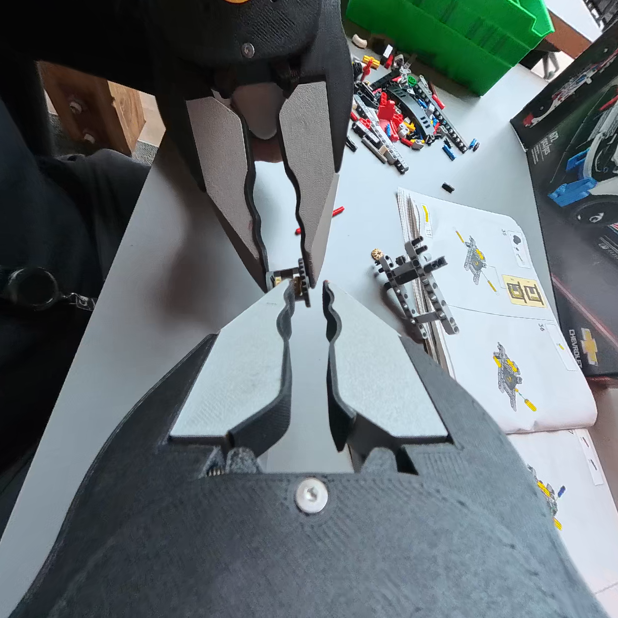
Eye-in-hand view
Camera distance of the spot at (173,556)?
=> about 4.2 cm
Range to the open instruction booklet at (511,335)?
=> about 29.2 cm
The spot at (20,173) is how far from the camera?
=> about 18.2 cm
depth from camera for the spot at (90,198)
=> about 30.1 cm
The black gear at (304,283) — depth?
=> about 14.8 cm
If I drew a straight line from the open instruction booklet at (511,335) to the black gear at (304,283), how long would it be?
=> about 26.7 cm
